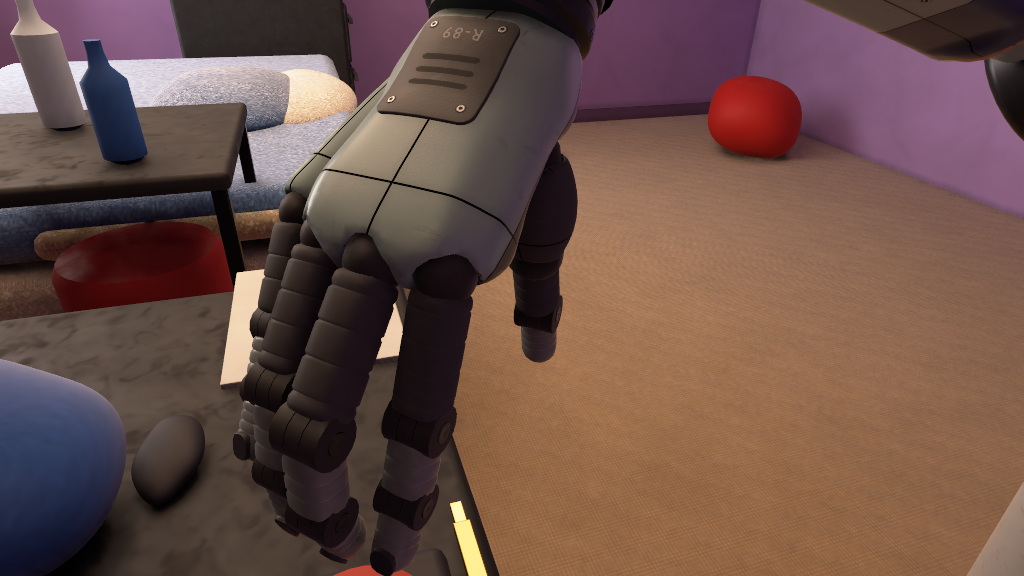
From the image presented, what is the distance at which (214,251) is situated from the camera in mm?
1045

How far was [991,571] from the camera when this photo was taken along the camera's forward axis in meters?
0.797

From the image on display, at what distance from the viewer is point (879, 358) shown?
2.019 meters

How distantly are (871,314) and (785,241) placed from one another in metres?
0.639

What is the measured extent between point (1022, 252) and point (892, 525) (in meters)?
2.074

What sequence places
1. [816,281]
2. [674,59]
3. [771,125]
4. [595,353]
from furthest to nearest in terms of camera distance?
[674,59] → [771,125] → [816,281] → [595,353]

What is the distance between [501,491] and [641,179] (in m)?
2.450

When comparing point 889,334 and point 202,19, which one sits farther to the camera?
point 202,19

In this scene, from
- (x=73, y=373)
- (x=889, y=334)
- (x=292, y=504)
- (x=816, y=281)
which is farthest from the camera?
(x=816, y=281)

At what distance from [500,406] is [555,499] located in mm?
366

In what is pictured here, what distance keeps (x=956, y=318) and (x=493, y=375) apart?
1744 mm

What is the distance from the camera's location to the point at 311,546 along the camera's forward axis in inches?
18.74

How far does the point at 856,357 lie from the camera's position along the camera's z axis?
79.58 inches

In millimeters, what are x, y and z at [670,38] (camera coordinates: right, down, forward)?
(1191, -1875, 4573)

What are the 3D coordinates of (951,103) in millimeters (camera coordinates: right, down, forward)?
(2439, -1024, 3378)

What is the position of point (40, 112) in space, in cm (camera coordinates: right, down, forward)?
(-81.1, -30.2, 104.7)

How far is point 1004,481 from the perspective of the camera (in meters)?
1.558

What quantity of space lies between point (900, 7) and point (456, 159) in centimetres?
26.1

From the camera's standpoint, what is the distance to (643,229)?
2904 mm

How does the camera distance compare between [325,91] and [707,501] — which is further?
[325,91]

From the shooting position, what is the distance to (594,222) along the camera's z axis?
2.967 meters

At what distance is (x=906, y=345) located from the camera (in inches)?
82.23

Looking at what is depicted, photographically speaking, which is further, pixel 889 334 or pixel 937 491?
pixel 889 334
